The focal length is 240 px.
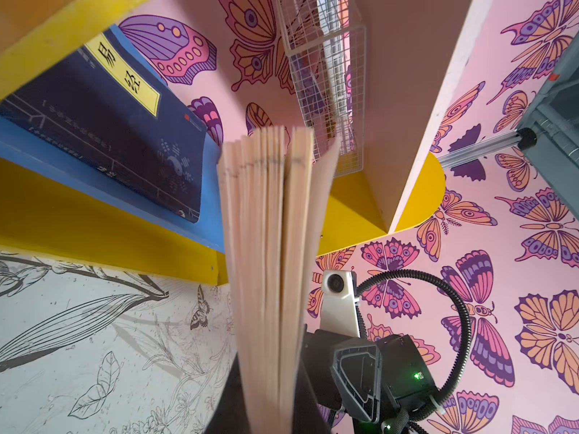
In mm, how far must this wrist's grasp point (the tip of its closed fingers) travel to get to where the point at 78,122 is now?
193

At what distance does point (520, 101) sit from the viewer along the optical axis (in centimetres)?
74.4

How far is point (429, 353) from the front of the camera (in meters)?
0.723

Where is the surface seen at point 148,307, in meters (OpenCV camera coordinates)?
(-0.219, 0.130, 0.361)

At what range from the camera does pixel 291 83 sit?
0.503 m

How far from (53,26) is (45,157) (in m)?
0.090

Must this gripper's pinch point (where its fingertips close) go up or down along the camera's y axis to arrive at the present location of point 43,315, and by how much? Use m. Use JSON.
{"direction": "down", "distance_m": 0.046}

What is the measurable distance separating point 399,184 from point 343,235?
0.219 meters

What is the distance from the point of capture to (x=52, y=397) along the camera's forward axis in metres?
0.218

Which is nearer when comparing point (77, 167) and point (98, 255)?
point (77, 167)

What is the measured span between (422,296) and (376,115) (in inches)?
24.86

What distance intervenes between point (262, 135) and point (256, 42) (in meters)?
0.441

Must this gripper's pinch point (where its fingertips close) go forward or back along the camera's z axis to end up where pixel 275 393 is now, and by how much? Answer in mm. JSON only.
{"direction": "back", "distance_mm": 30}

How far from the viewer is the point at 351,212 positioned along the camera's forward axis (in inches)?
21.65

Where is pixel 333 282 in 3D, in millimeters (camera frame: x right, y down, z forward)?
(54, 78, 320)

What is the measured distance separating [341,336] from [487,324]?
0.646 m

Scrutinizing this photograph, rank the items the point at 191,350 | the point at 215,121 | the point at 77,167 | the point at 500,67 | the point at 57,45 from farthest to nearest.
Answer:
1. the point at 500,67
2. the point at 215,121
3. the point at 191,350
4. the point at 77,167
5. the point at 57,45

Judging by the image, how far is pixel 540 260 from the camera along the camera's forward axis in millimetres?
740

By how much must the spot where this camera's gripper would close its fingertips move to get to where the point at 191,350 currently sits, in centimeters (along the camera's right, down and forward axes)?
(-16.8, 17.4, 33.2)

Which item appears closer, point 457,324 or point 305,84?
point 305,84

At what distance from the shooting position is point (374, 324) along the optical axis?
778 millimetres

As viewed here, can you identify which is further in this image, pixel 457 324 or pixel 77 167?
pixel 457 324

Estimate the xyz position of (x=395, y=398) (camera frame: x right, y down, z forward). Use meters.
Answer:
(0.125, 0.203, 0.311)

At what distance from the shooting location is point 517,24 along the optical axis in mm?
538

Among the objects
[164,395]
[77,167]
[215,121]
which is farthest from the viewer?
[215,121]

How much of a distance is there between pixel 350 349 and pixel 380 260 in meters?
0.645

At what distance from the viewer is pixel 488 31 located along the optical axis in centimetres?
53.8
